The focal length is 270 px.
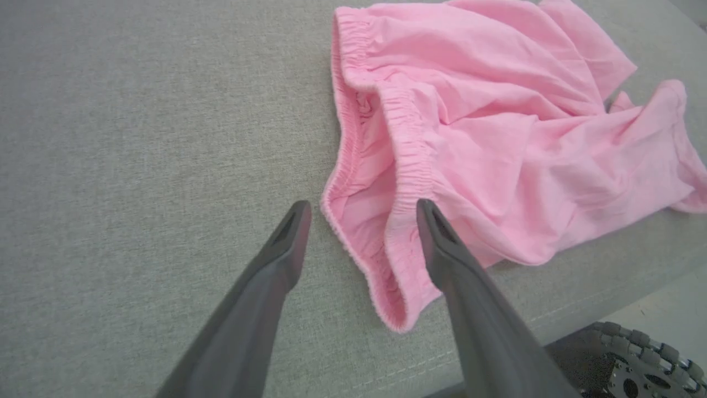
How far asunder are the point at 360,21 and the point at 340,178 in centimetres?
10.2

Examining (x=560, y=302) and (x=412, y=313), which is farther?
(x=560, y=302)

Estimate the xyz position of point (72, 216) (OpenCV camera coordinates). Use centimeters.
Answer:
(-15.2, 1.6, 14.5)

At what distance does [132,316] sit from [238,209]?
0.07 metres

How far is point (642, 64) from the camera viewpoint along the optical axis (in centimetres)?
32.8

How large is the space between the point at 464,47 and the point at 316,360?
217 millimetres

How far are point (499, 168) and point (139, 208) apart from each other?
0.21m

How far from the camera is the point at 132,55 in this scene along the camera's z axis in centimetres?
19.0

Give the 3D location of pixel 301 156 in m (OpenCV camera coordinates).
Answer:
(-0.032, -0.022, 0.181)

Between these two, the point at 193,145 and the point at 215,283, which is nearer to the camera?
the point at 215,283

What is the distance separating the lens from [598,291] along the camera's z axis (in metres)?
0.20

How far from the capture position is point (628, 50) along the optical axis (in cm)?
33.3

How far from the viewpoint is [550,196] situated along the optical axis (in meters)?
0.17

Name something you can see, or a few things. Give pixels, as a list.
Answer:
- stretchy band [411, 166]

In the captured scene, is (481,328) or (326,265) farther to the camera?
(326,265)

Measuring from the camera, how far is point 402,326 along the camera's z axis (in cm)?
14.1

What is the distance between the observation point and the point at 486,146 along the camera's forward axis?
17.6cm

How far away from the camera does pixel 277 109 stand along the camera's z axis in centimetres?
19.0
